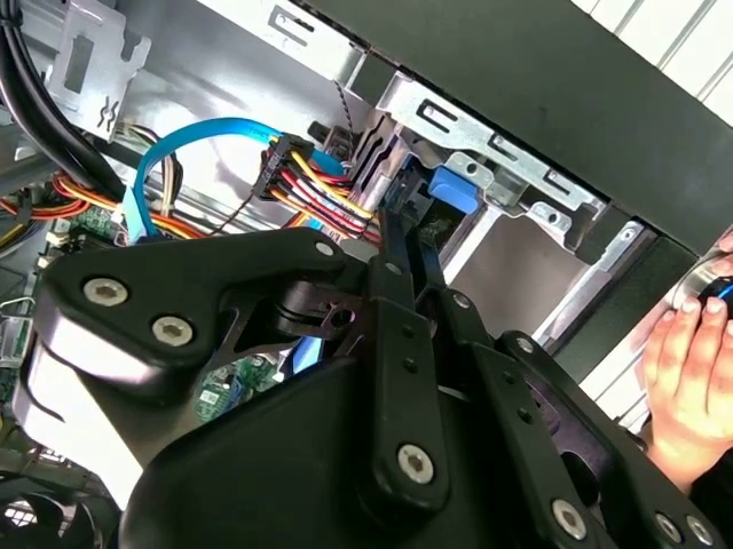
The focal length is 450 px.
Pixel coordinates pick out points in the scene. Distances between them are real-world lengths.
From pixel column 141, row 132 to pixel column 332, row 381 it is 231 mm.
The depth of pixel column 679, row 495 is 84 mm.
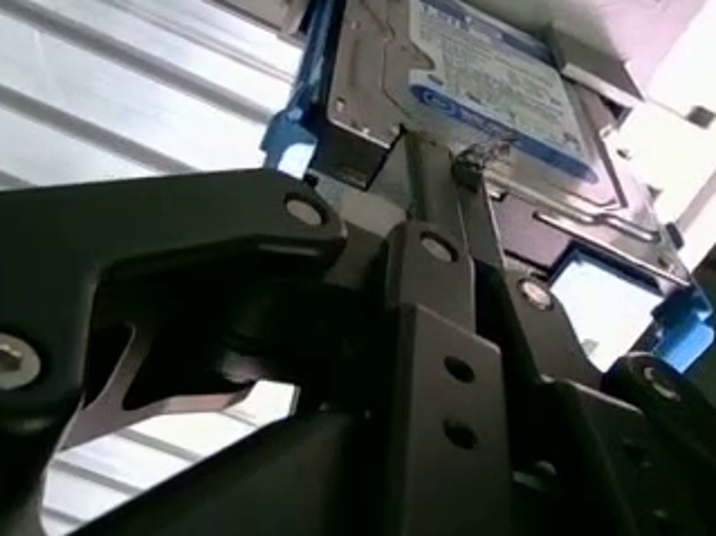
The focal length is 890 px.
From the blue-edged disk at column 510, row 81 to pixel column 16, row 97 it is 211 mm.
The depth of the blue-edged disk at column 510, row 81 is 276 mm.
